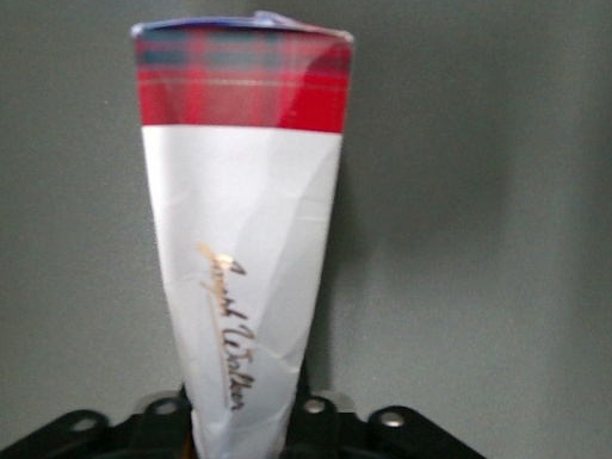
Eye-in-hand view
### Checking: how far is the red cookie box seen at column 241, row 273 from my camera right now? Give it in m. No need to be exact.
0.10 m

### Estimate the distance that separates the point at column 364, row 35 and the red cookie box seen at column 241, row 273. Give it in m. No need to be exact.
0.11 m

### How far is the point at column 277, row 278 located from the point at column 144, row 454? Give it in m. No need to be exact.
0.04 m

